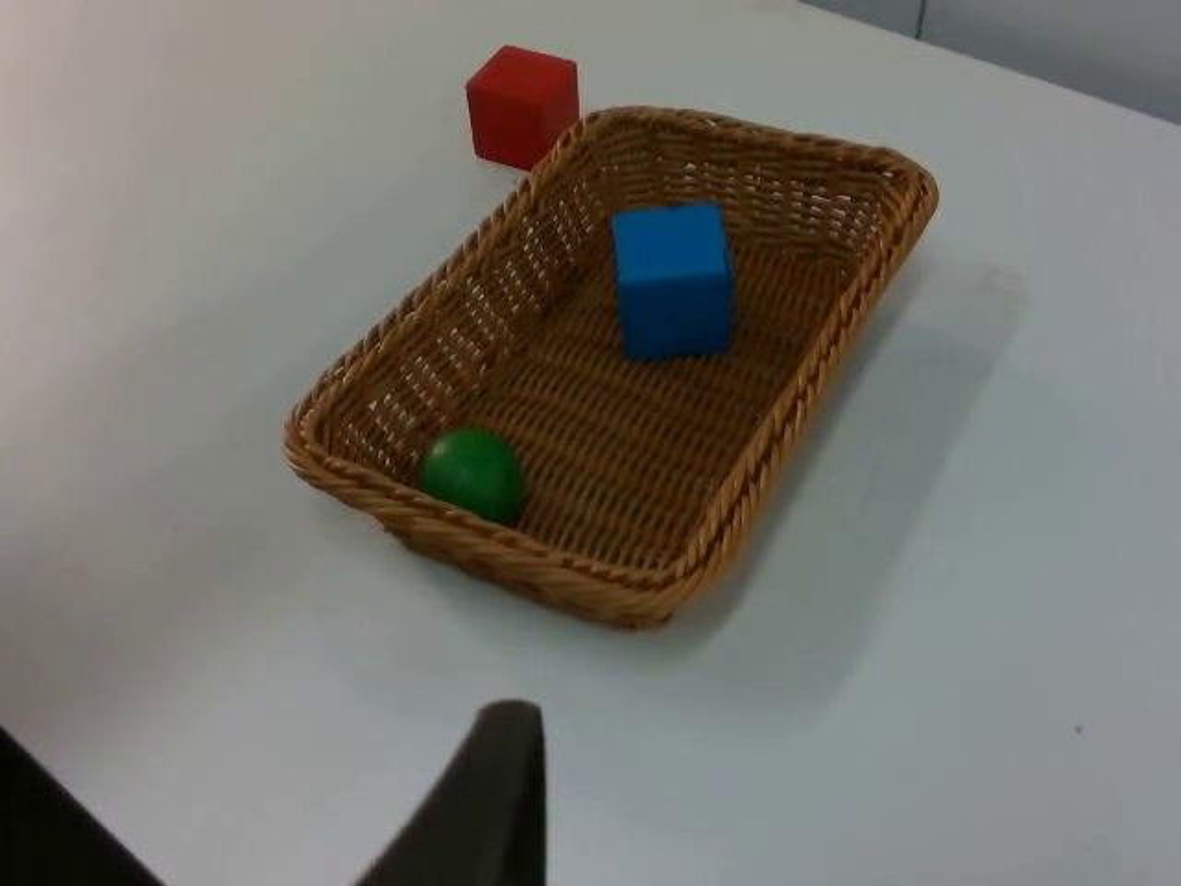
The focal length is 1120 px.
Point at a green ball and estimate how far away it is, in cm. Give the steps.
Pixel: (473, 473)
Edge pixels: (428, 449), (524, 491)
Size in pixels = sqrt((524 - 428)^2 + (491 - 449)^2) = 105 px
Physical size ≈ 4.3 cm
Distance = focal length * physical size / size in pixels = 1120 * 4.3 / 105 = 45.9 cm
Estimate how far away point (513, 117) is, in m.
0.639
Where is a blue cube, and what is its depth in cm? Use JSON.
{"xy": [672, 279], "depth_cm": 49.8}
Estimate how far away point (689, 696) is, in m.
0.432
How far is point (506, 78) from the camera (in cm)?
64.1
